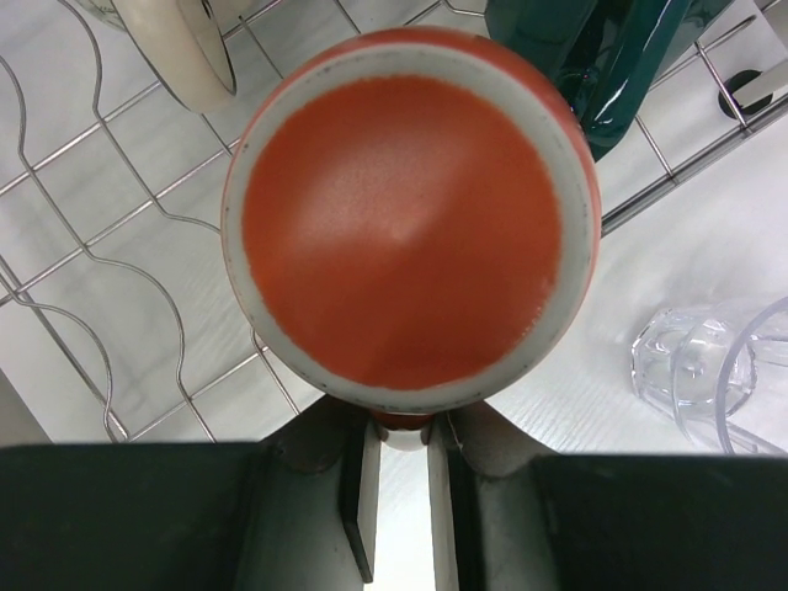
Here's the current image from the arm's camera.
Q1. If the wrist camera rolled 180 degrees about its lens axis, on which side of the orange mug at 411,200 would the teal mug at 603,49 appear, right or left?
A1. left

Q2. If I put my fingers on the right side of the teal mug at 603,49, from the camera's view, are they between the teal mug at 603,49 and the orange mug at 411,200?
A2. no

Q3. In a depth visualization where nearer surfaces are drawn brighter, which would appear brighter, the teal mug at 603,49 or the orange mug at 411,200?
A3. the orange mug

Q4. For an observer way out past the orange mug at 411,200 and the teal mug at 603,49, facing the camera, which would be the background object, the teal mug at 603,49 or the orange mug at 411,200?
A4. the orange mug

